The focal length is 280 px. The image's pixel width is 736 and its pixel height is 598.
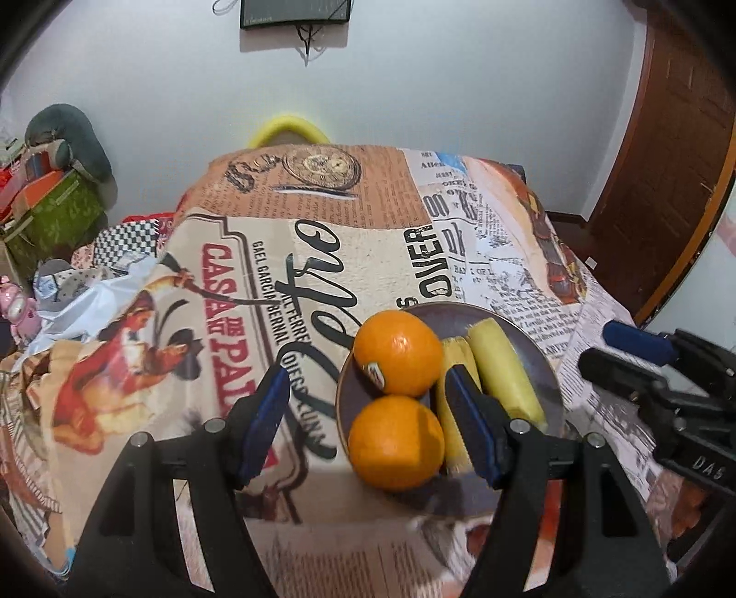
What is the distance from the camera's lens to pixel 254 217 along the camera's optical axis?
33.1cm

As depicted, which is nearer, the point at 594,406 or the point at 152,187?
the point at 594,406

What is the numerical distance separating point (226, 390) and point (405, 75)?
1241 mm

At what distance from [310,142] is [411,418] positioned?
116.5cm

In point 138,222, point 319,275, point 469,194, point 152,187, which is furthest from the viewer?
point 152,187

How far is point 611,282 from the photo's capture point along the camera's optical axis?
4.449 ft

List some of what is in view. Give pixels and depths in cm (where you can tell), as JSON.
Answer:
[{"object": "bananas", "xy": [504, 368], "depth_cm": 20.4}, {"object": "wooden door", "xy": [667, 161]}, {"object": "dark purple plate", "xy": [460, 318], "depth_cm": 25.6}, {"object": "newspaper-print cloth", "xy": [322, 239], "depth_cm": 33.9}, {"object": "cushion", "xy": [83, 144]}]

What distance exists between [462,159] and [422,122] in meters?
0.795

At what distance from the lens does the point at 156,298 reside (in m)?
0.208

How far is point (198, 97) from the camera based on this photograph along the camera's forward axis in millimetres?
756

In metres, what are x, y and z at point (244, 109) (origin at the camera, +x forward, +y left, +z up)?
(0.867, 0.498, 0.747)

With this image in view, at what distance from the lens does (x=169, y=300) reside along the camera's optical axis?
219mm

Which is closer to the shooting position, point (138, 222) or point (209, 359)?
point (209, 359)

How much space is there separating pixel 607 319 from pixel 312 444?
40.0 cm

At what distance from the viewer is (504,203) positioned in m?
0.411

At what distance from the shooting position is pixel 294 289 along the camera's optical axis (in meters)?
0.288

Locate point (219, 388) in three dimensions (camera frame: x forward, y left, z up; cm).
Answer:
(19.4, 11.9, -7.3)

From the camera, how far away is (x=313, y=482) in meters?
0.162
